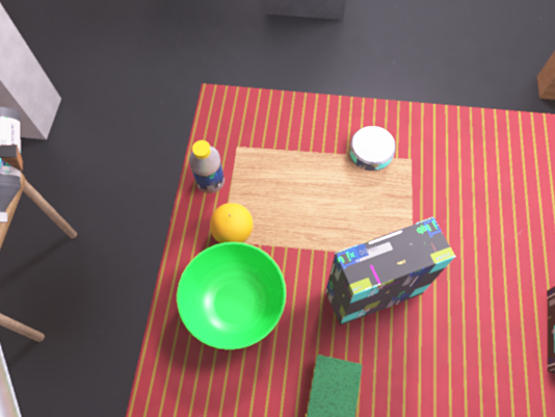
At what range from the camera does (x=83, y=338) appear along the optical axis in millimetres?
1776

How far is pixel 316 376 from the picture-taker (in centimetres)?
82.4

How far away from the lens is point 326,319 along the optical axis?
89.7 centimetres

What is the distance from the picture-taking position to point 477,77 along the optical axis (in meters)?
2.205

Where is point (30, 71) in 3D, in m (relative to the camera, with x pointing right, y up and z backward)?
(-0.926, 0.514, -1.935)

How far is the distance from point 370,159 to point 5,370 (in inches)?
31.08

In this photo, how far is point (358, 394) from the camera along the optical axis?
0.813 meters

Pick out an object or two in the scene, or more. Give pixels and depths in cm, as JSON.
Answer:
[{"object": "bowl", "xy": [231, 295], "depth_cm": 91.2}, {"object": "box", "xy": [387, 270], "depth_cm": 72.6}, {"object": "bottle", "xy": [206, 167], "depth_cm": 91.8}, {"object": "can", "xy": [372, 149], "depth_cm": 99.4}]

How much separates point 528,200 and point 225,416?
665 millimetres

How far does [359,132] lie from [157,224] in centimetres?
113.5

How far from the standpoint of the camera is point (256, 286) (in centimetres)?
91.6

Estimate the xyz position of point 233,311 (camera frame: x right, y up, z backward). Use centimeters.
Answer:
(-7.6, -17.7, -90.1)

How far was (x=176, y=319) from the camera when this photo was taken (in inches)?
35.43

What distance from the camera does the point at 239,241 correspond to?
0.914 meters

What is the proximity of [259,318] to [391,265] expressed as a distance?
26.9 cm
